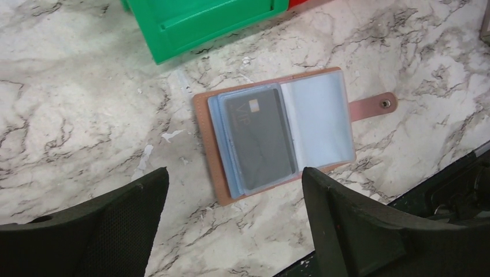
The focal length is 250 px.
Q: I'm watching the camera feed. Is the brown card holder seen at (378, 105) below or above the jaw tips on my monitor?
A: Above.
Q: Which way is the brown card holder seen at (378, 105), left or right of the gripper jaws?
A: Right.
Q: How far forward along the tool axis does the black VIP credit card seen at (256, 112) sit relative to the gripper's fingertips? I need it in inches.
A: 3.4 inches.
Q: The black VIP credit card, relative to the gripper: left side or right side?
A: Right.
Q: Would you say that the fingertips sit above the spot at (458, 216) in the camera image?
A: Yes.
